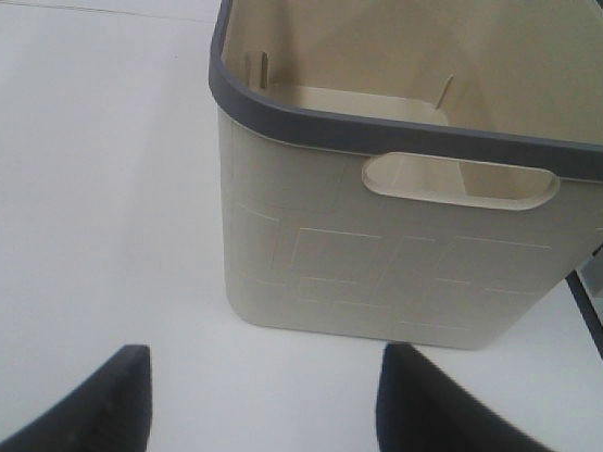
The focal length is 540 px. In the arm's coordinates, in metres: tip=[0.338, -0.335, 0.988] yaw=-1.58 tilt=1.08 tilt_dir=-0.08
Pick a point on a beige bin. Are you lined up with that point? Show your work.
Beige bin: at (406, 250)
Where the gripper would land if it went straight down: below the picture
Gap right in the picture ≈ 0.102 m
Gap up in the picture ≈ 0.144 m
Picture right, in the arm's axes = (cos(yaw), sin(yaw)) = (cos(-1.58), sin(-1.58)) = (-0.009, -1.000)
Picture up, in the arm's axes = (-sin(yaw), cos(yaw)) = (1.000, -0.009)
Move = gap right × picture right + gap up × picture up = 0.102 × (-0.009, -1.000) + 0.144 × (1.000, -0.009) = (0.143, -0.103) m
New position = tip + move = (0.338, -0.335) + (0.143, -0.103) = (0.481, -0.438) m
Length of the move = √(0.143² + (-0.103)²) = 0.176 m
Lined up (within 0.02 m)? 0.176 ≥ 0.02, so no
